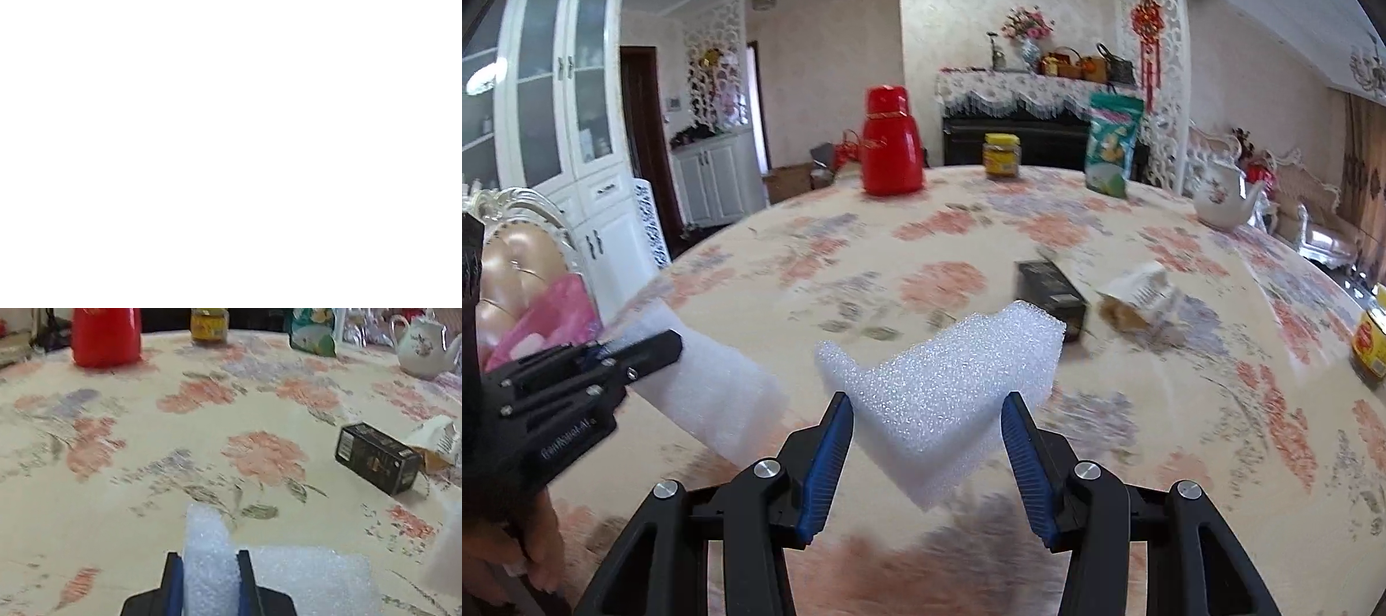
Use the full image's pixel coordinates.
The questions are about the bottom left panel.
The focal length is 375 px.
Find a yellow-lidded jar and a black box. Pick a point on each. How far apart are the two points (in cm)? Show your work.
Yellow-lidded jar: pixel (209, 321), depth ≈ 80.7 cm
Black box: pixel (377, 460), depth ≈ 33.4 cm
Difference across the image ≈ 37.3 cm
Depth difference = 80.7 - 33.4 = 47.3 cm
Total distance = √(difference across the image² + depth difference²) = √(37.3² + 47.3²) = 60.2 cm
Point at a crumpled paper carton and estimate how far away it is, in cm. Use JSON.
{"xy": [437, 438], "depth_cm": 35.6}
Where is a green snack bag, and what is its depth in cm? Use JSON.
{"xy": [320, 308], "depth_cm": 78.9}
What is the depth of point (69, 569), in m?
0.229
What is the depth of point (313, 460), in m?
0.381
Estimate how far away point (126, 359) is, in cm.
66.3
